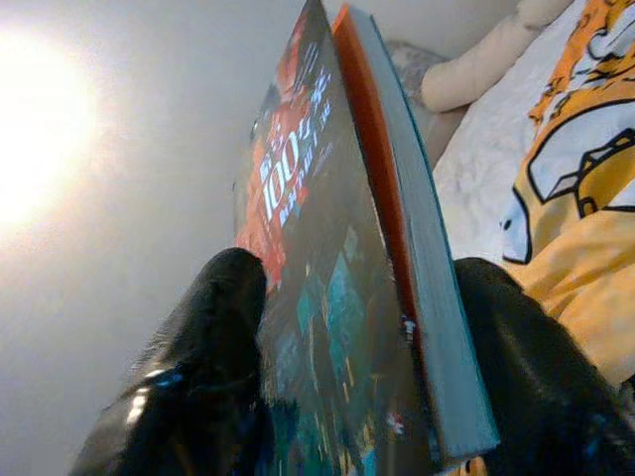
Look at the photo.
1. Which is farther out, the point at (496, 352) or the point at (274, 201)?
The point at (274, 201)
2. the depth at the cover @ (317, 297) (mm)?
124 millimeters
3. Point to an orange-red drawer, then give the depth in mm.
Can't see any orange-red drawer
